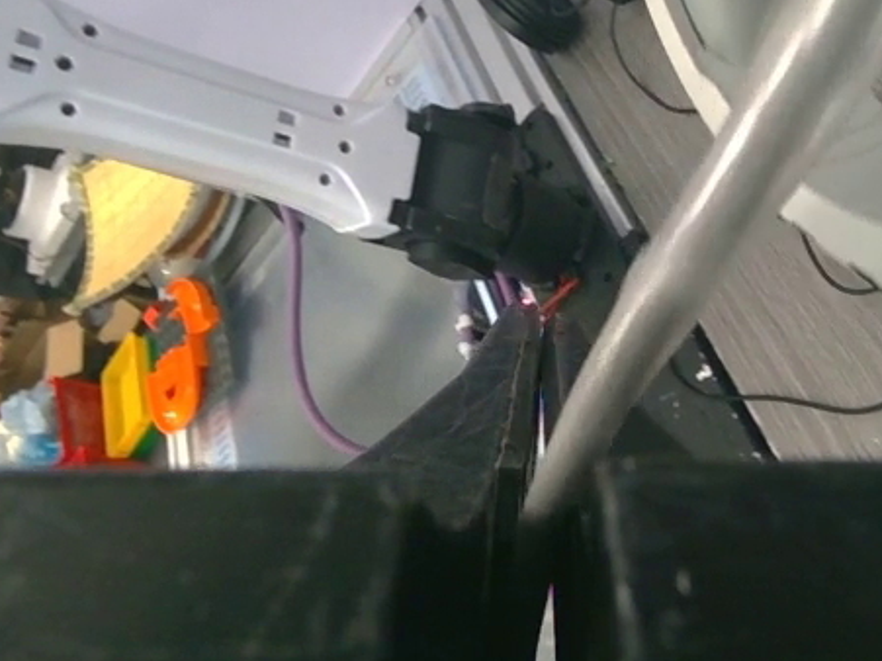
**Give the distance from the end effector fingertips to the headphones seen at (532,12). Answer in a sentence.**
The headphones seen at (532,12) lies roughly 44.4 centimeters from the fingertips.

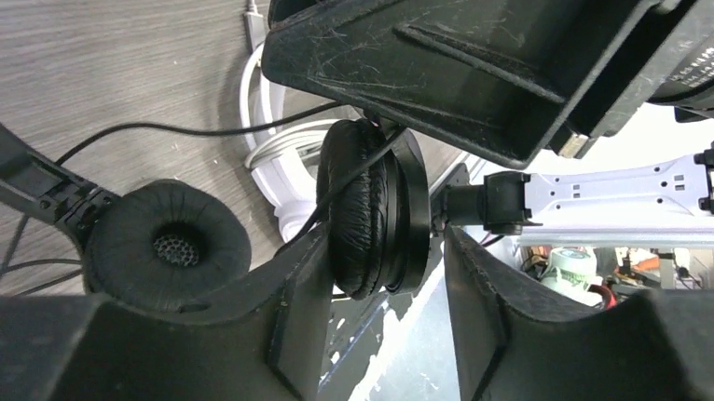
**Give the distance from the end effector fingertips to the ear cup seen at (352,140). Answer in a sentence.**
The ear cup seen at (352,140) lies roughly 3.5 centimeters from the fingertips.

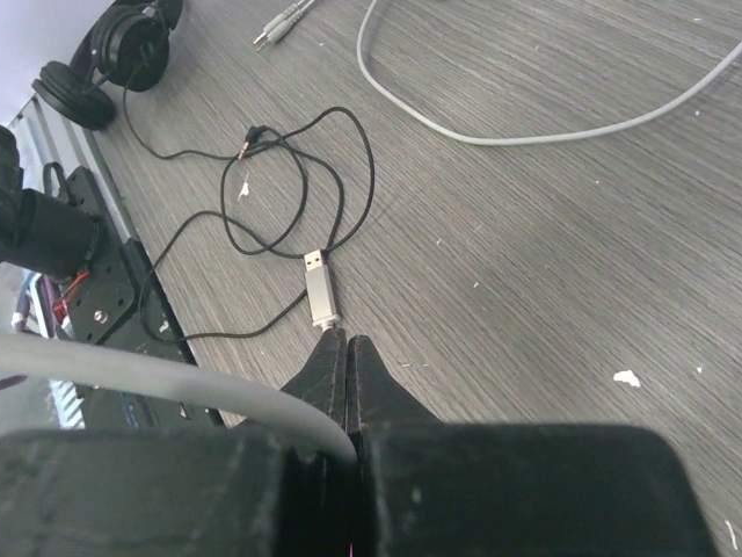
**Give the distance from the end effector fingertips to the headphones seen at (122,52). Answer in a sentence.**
The headphones seen at (122,52) lies roughly 41.0 centimeters from the fingertips.

